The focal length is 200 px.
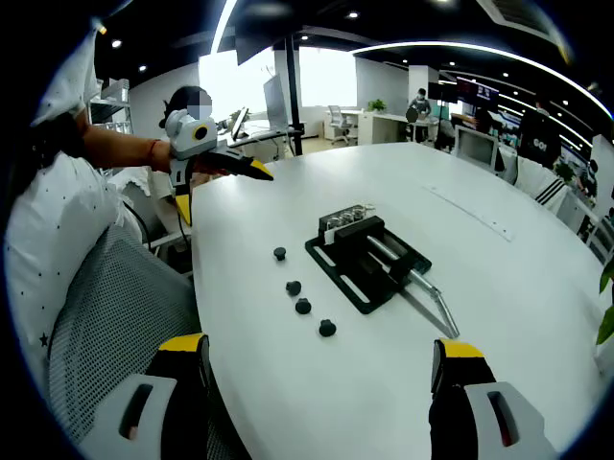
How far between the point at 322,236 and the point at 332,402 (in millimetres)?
227

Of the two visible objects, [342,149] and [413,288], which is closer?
[413,288]

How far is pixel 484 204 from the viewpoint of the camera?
1.418 feet

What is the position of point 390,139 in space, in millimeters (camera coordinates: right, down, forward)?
(1503, -2066, 3494)

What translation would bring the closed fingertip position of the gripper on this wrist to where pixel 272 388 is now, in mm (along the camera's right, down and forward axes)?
(-46, 83, 35)

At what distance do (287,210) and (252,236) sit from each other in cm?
10.0

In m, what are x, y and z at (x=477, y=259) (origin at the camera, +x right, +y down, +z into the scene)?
(0.286, 0.030, 0.276)

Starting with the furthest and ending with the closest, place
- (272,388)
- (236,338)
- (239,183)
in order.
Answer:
(239,183), (236,338), (272,388)

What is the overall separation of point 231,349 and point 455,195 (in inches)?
24.07

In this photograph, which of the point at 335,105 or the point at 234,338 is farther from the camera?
the point at 335,105

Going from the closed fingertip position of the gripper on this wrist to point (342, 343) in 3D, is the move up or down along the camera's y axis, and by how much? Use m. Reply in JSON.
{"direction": "down", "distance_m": 0.047}

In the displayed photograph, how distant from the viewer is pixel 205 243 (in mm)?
344

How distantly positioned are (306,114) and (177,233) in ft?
14.62

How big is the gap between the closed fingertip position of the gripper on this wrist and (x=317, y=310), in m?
0.11

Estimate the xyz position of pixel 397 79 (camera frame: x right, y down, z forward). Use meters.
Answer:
(2.254, -4.509, 3.896)

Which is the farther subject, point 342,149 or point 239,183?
point 342,149

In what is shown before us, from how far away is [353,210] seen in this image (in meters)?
0.31

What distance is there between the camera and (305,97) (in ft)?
12.43

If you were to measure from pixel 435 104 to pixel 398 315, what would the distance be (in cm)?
440.8

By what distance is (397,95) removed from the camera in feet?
13.73

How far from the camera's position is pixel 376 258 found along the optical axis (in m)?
0.27

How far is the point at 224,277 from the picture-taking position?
27.9 centimetres

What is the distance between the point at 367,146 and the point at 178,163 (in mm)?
855

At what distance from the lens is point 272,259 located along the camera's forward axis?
0.31m

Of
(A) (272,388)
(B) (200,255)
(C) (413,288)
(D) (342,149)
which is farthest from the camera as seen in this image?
(D) (342,149)

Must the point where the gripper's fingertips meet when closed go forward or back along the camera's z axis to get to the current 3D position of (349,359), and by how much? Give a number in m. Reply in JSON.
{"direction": "forward", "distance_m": 0.058}

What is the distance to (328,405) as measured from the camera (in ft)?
0.48
